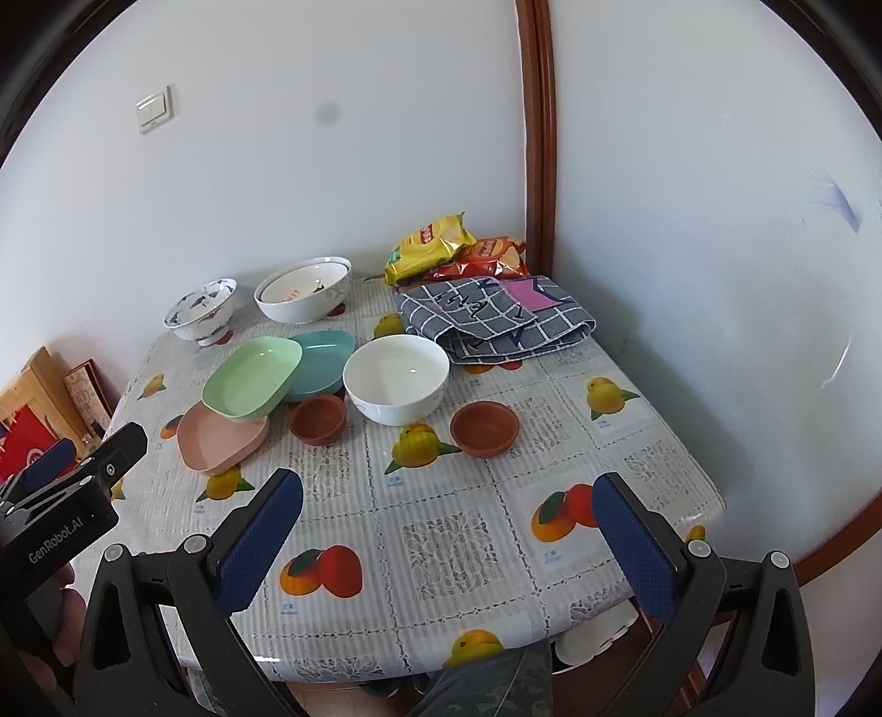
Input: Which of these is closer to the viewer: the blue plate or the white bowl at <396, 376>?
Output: white bowl
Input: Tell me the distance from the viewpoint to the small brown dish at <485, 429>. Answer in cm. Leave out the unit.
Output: 36.5
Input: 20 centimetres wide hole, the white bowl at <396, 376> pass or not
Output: yes
